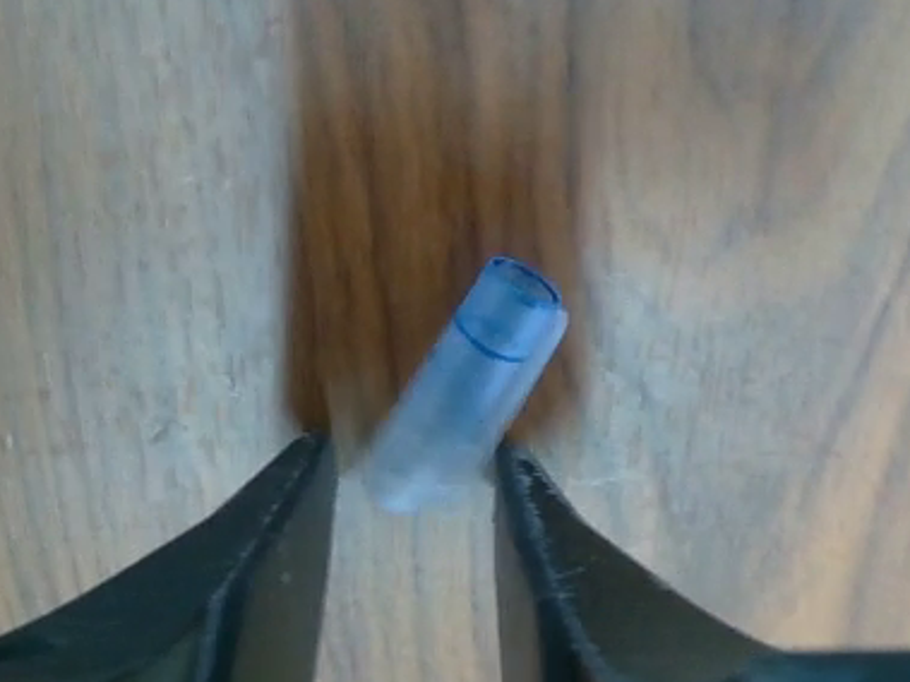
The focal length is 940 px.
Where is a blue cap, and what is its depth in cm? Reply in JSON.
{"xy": [483, 359], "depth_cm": 13.3}
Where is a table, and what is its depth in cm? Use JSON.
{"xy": [879, 90], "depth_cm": 12.8}
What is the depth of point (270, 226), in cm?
13.5
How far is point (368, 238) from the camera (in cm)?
13.5
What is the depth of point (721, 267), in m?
0.139
